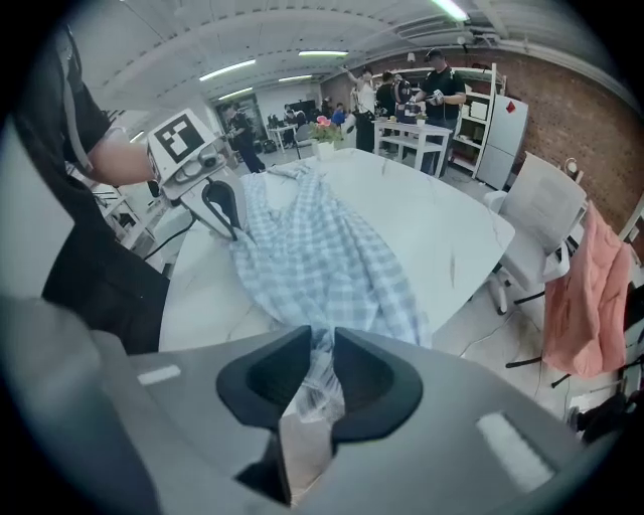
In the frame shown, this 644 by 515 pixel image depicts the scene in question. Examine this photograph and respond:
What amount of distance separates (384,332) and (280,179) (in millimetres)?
506

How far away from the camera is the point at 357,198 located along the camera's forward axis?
31.6cm

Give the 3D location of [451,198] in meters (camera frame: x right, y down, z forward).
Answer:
(0.288, -0.125, 0.278)

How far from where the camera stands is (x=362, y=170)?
421 mm

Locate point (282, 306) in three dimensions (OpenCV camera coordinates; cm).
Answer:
(-5.0, 6.1, 16.4)

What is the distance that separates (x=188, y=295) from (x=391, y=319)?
313mm

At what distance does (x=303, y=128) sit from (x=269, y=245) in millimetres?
3052

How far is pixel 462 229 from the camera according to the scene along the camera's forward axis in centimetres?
21.5

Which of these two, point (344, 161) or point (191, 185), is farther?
point (344, 161)

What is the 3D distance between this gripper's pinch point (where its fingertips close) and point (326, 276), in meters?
0.09

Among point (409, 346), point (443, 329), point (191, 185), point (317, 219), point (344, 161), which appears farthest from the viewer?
point (344, 161)

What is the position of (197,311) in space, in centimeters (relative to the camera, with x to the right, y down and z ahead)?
(-19.6, 9.0, 18.2)

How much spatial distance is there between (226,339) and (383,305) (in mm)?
195

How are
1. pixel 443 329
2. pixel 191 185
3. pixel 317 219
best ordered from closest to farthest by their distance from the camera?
pixel 443 329 < pixel 191 185 < pixel 317 219

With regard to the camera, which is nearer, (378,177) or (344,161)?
(378,177)

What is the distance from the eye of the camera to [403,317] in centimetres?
14.8

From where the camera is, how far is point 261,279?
18.5cm

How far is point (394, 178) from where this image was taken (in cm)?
36.3

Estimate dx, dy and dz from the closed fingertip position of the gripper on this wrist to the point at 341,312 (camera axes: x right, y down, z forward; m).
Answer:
(0.024, 0.014, 0.056)

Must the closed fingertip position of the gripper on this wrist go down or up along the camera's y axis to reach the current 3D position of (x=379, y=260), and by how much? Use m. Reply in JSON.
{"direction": "up", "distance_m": 0.043}

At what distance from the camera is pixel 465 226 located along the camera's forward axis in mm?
218

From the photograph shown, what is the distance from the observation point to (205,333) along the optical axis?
0.521ft

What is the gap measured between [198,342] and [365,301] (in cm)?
22.8

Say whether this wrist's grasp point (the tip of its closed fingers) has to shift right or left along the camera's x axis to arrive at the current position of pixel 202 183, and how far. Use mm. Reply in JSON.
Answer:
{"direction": "left", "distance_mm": 178}

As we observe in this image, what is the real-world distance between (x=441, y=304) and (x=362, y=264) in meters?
0.11

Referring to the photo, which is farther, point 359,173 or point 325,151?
point 325,151

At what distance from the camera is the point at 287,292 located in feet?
0.58
